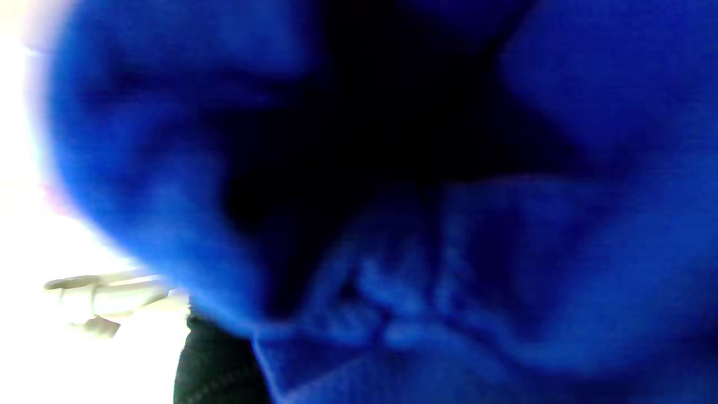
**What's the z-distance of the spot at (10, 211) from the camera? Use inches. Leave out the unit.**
3.2

